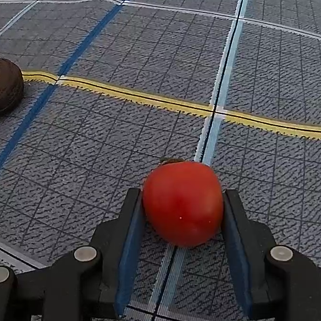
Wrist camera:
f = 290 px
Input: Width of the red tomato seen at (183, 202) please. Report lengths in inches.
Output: 1.2 in
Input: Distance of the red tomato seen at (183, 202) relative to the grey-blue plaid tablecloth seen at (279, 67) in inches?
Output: 5.0 in
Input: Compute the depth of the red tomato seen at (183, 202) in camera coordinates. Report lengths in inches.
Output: 4.0 in
